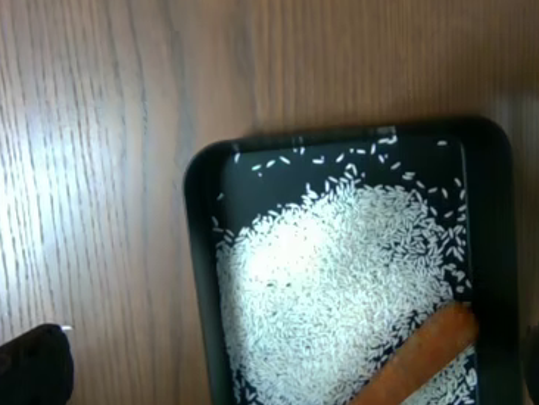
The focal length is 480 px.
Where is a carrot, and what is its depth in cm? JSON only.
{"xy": [445, 333], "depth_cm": 30.0}
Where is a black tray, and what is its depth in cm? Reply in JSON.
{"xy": [477, 164], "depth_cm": 30.6}
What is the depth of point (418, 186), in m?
0.311
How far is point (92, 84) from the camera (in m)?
0.284
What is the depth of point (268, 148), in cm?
29.6
